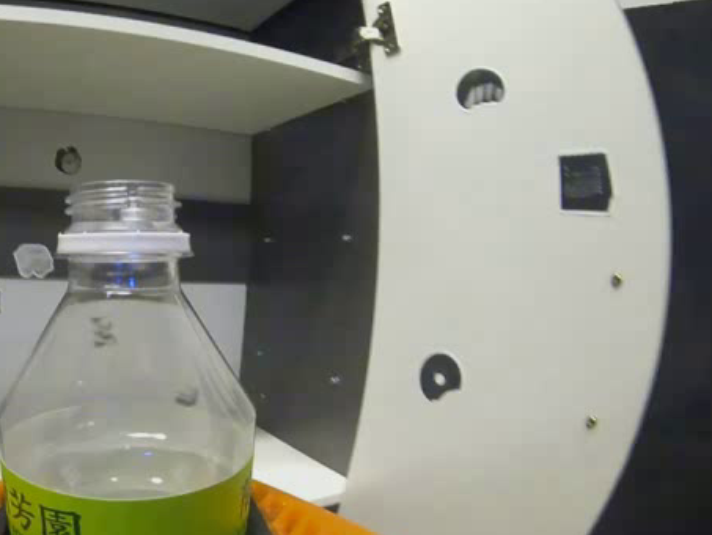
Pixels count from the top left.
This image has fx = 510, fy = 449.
Judge whether the point at column 415, row 5 lies more than 10 in away from the camera. True or false? Answer: True.
How far into the scene is the open white cabinet seen at column 84, row 59, counting from the camera? Answer in a sentence. Answer: The open white cabinet seen at column 84, row 59 sits 14.2 in from the camera.
